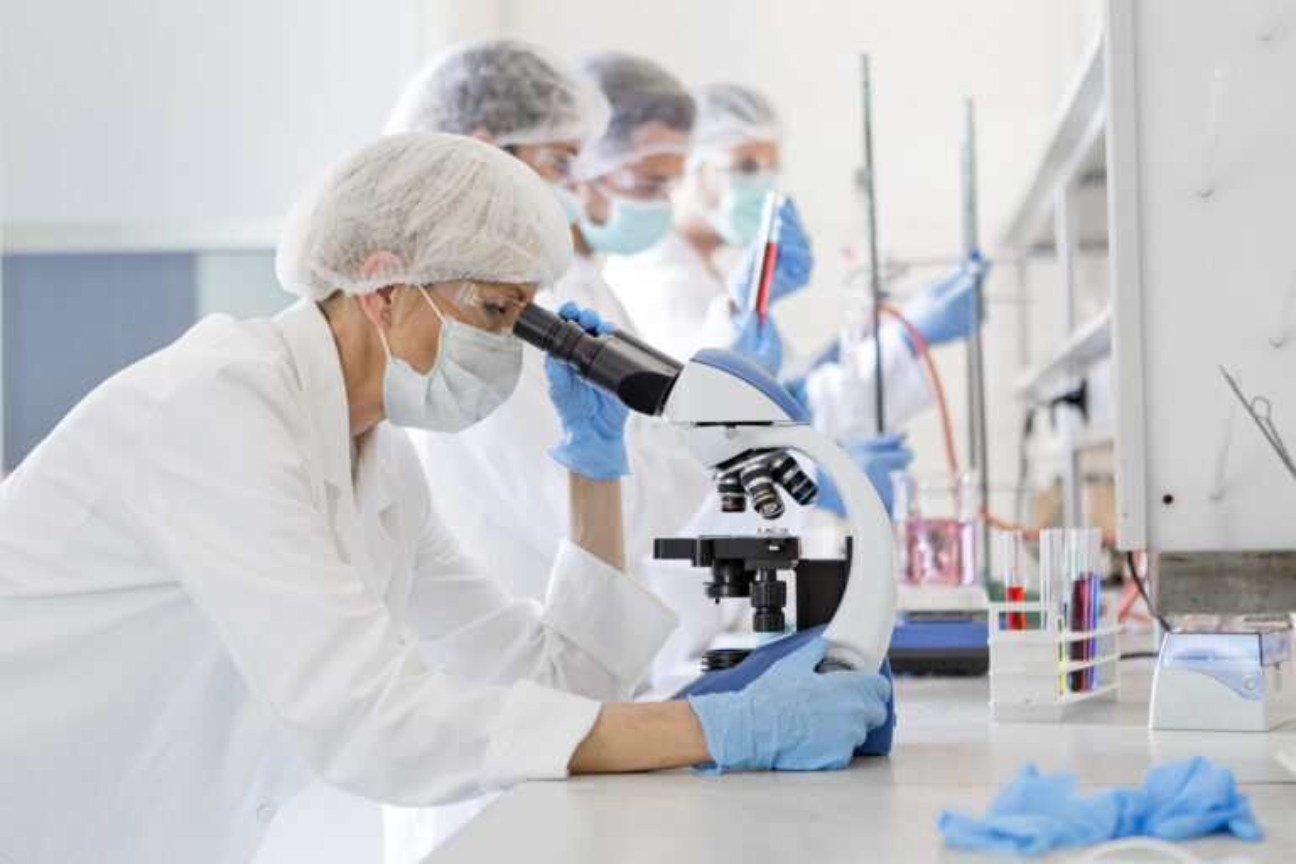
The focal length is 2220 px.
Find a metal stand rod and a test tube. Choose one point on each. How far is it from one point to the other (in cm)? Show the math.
Metal stand rod: at (976, 333), depth ≈ 279.7 cm
Test tube: at (1082, 598), depth ≈ 186.5 cm
Gap across the image ≈ 26.8 cm
Depth gap = 279.7 − 186.5 = 93.2 cm
Total distance = √(gap across the image² + depth gap²) = √(26.8² + 93.2²) = 97.0 cm
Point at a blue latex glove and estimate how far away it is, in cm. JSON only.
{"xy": [1104, 810], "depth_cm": 135.6}
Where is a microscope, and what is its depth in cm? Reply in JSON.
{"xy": [753, 476], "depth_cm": 163.3}
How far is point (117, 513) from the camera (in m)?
1.701
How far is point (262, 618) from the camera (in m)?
1.594
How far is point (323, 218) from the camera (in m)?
1.840
